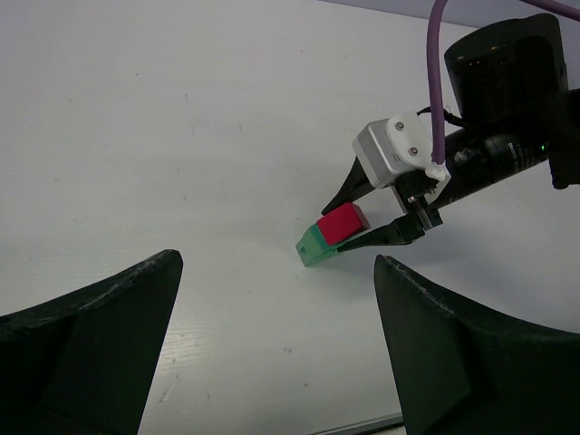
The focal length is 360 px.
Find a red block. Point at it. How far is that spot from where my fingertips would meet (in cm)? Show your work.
Where the fingertips would meet: pixel (275, 260), depth ≈ 14.9 cm
Red block: pixel (347, 221), depth ≈ 36.0 cm
Ahead = object depth − fingertip depth = 36.0 − 14.9 = 21.1 cm
Right of the fingertips ≈ 6.4 cm
Down from the fingertips ≈ -1.6 cm
Distance = √(ahead² + right² + down²) = √(21.1² + 6.4² + (-1.6)²) = 22.1 cm
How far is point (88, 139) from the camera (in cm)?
42.5
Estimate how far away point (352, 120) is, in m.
0.560
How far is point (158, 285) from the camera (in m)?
0.126
